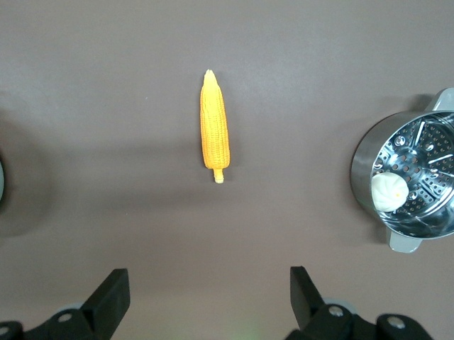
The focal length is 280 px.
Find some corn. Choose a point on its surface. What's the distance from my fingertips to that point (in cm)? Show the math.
Where the fingertips would meet: at (210, 270), depth ~ 16.4 cm
Corn: at (213, 120), depth ~ 48.7 cm
Forward = object depth - fingertip depth = 48.7 - 16.4 = 32.3 cm
Right of the fingertips ~ -1.5 cm
Down from the fingertips ~ -14.9 cm
Total distance = sqrt(forward**2 + right**2 + down**2) = sqrt(32.3**2 + (-1.5)**2 + (-14.9)**2) = 35.6 cm
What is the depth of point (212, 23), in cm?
49.2
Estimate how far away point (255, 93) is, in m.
0.520
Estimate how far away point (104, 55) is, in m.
0.501
